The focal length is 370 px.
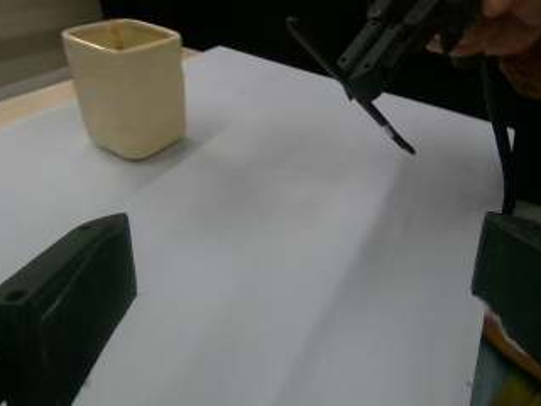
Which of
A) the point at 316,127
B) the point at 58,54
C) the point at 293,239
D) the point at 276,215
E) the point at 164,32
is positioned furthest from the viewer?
the point at 58,54

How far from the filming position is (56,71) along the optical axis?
1529mm

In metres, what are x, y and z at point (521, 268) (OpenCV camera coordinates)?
(0.052, 0.014, 0.077)

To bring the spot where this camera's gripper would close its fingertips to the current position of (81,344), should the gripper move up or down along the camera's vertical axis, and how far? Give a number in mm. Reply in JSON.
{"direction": "down", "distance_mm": 19}

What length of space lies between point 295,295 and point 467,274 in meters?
0.141

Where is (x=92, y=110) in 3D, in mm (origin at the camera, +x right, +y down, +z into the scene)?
(-166, -86, 339)

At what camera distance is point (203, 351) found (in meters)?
0.220

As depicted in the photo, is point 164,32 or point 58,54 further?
point 58,54

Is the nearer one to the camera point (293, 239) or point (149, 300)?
point (149, 300)

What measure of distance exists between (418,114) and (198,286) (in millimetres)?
409

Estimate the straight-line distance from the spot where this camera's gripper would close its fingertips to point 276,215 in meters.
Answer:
0.209

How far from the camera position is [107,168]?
0.353 metres

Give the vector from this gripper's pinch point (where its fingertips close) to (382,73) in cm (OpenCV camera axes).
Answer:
(5.4, -7.9, 9.0)

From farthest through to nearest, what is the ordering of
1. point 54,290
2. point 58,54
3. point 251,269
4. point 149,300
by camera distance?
point 58,54
point 251,269
point 149,300
point 54,290

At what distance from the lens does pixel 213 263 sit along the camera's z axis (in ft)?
0.899

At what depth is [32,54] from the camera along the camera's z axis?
1422mm

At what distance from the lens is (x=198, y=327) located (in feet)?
0.761

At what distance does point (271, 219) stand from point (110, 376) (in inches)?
6.62

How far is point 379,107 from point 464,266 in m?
0.292

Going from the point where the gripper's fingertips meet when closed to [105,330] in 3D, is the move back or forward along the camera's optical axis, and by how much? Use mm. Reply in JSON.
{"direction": "back", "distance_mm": 37}

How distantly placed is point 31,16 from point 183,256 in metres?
1.562

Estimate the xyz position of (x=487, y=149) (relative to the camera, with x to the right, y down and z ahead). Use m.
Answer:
(0.267, -0.065, 0.451)

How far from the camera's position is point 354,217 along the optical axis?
1.086ft

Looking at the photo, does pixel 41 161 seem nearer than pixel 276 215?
No

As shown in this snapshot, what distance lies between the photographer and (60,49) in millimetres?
1507

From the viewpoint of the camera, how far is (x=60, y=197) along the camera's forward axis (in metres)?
0.314

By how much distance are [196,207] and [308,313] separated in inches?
5.35
